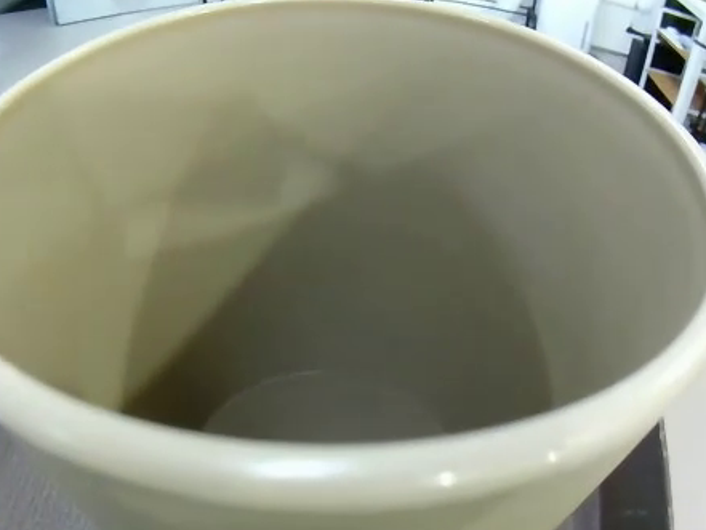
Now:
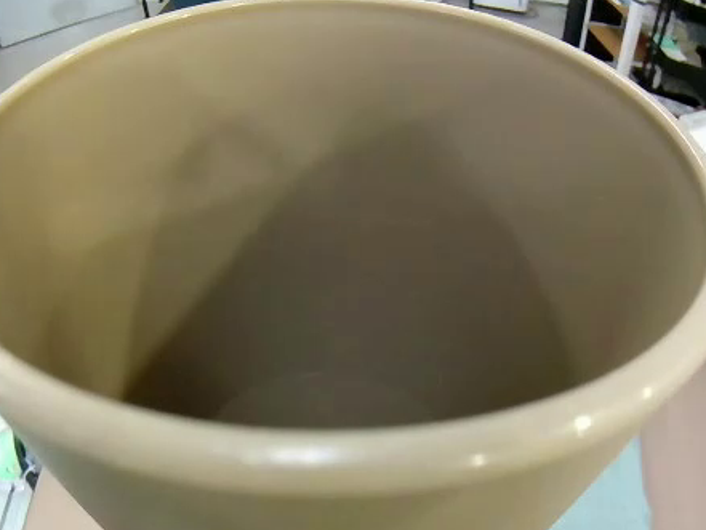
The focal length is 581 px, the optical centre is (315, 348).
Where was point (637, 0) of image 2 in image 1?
[700, 43]
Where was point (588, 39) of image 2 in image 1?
[647, 84]
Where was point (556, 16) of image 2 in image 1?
[617, 64]
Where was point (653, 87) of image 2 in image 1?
out of view
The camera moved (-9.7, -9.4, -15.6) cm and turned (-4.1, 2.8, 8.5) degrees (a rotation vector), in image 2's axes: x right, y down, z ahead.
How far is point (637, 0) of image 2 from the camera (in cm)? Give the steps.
Match in image 1: (700, 43)
Lens distortion: too large to triangulate
Depth ~ 185.7 cm
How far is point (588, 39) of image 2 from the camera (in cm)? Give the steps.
Match in image 1: (647, 84)
Lens distortion: too large to triangulate
Depth ~ 244.9 cm
